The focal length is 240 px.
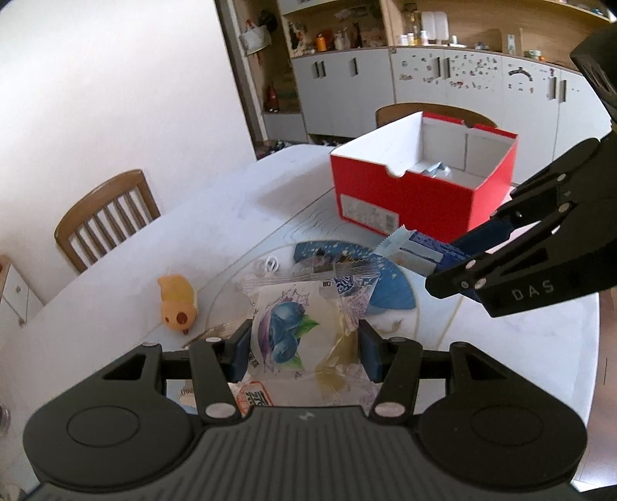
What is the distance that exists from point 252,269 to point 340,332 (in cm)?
22.7

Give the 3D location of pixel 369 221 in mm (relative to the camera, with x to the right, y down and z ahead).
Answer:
(90, -59, 323)

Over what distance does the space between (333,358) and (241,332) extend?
4.7cm

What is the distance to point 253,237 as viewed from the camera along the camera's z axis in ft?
1.216

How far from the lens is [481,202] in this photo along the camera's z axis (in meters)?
0.210

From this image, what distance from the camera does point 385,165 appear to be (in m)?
0.252

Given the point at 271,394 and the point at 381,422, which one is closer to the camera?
the point at 381,422

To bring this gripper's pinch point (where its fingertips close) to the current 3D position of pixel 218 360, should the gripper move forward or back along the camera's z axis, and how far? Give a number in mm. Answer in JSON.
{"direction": "back", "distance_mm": 43}

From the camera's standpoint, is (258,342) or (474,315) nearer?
(258,342)

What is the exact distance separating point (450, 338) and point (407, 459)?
202mm

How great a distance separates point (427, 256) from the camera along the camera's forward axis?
0.481 ft

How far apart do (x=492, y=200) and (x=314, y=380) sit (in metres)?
0.315

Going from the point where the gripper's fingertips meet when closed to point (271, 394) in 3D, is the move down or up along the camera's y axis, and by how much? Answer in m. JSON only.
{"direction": "down", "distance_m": 0.029}

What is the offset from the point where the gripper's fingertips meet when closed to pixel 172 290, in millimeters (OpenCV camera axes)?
(-155, -4, 125)

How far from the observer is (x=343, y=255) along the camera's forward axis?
0.962 ft

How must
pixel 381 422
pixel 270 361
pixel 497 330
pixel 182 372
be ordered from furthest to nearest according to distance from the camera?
pixel 497 330 > pixel 270 361 > pixel 182 372 > pixel 381 422

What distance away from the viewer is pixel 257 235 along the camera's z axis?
14.67 inches

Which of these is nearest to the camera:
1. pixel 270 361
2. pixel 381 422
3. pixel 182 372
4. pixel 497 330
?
pixel 381 422

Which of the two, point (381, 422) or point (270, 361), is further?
point (270, 361)

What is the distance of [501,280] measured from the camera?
0.298 feet

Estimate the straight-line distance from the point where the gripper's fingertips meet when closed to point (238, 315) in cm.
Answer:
16.0

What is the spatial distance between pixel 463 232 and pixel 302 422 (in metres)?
0.252

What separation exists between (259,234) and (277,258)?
0.069 m

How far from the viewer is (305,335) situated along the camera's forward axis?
116mm

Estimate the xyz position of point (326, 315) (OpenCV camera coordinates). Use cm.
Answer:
(1.1, 2.6, 11.8)

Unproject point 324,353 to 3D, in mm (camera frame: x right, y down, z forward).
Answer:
(10, 43, 112)

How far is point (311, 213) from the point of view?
15.09 inches
